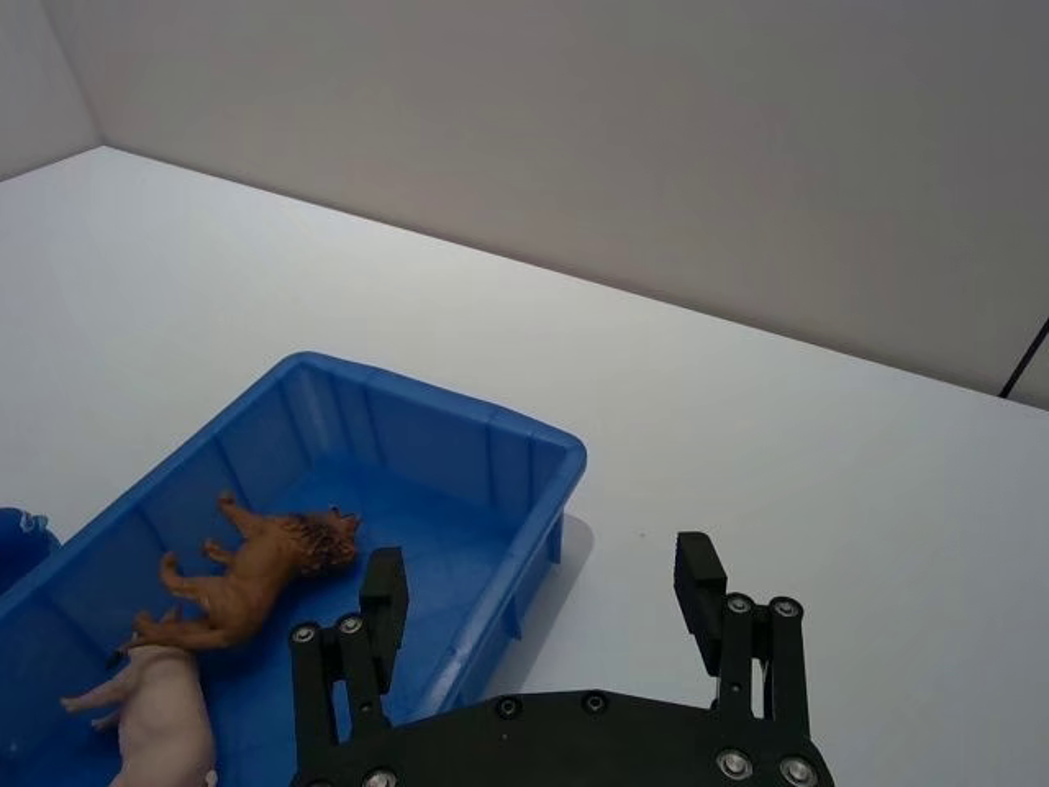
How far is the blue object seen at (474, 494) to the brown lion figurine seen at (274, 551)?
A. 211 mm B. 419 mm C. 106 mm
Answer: C
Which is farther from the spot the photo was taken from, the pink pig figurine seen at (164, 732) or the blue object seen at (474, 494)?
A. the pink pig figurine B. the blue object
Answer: B
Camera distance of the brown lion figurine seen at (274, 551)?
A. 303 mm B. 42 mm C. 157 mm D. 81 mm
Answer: A
